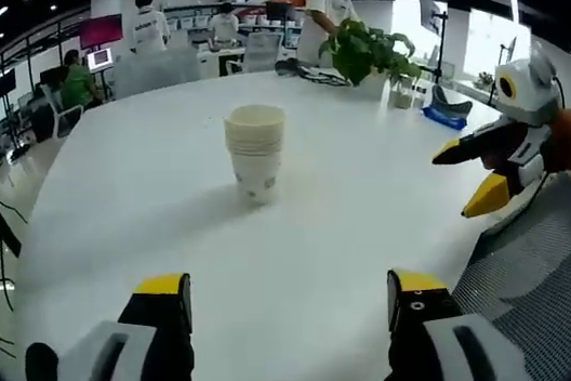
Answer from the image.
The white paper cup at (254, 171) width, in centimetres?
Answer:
5 cm
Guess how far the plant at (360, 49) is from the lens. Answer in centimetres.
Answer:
68 cm
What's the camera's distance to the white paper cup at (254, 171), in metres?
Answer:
0.27 m
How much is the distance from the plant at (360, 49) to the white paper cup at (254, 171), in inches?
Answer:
25 in
